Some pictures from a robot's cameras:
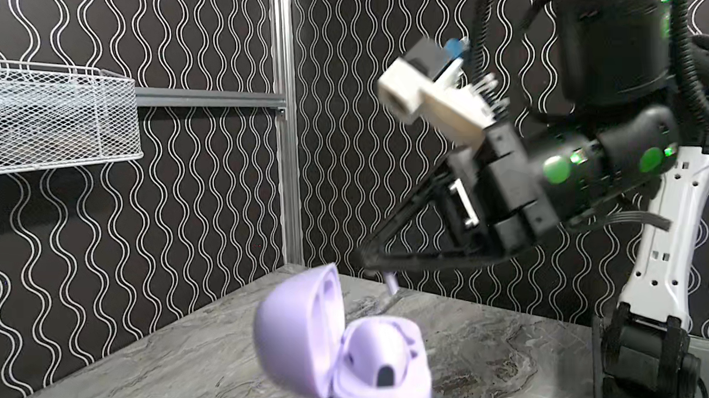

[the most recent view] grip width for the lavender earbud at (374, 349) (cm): 1.4
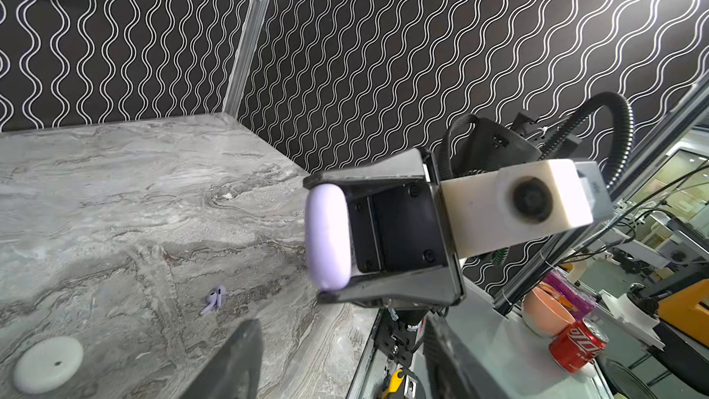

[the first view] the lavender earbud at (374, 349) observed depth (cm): 8.0
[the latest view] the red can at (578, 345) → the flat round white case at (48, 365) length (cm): 93.0
